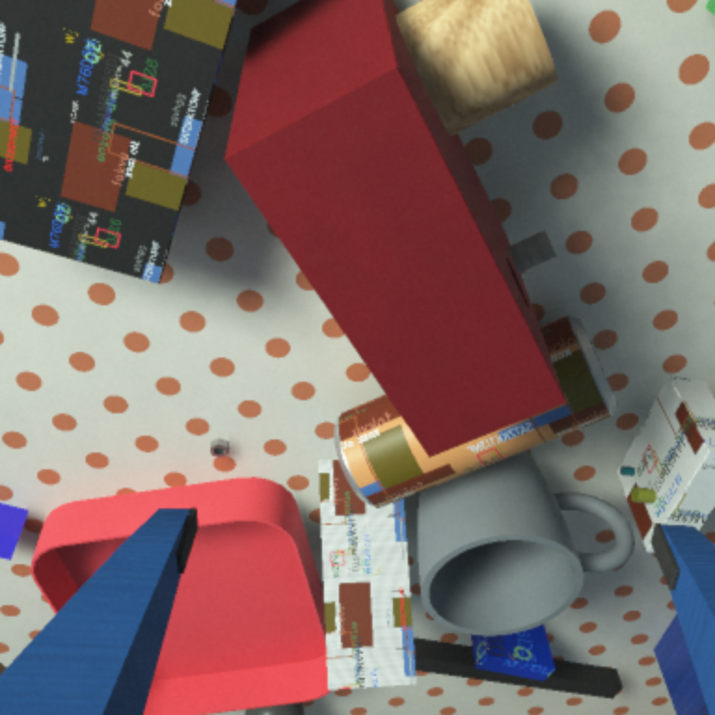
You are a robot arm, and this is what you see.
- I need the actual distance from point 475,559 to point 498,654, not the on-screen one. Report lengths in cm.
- 9 cm
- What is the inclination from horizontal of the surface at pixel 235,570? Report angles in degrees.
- 0°
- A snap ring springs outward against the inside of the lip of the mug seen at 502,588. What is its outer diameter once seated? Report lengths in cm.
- 8 cm
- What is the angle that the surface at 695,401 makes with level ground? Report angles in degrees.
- 90°
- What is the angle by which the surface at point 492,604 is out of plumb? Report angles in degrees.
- 2°
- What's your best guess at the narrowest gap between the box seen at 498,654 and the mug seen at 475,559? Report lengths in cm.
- 8 cm
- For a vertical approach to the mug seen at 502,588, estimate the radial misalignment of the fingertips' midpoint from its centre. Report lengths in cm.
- 23 cm
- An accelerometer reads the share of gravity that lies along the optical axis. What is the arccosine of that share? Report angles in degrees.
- 38°
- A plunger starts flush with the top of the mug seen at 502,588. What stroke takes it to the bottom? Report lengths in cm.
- 7 cm
